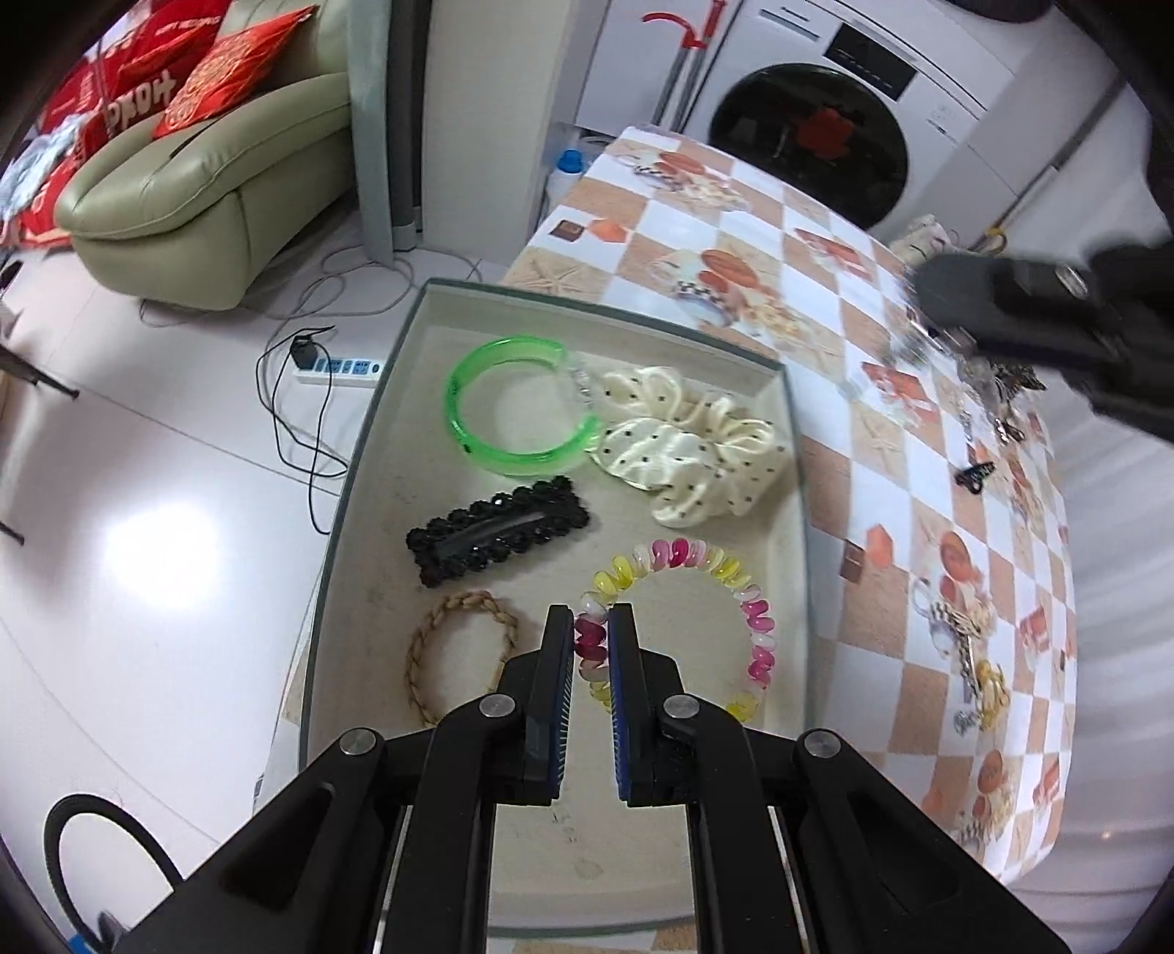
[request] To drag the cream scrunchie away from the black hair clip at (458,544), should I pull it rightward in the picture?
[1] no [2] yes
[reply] [2] yes
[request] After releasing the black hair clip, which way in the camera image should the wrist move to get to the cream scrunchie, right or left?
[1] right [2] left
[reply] [1] right
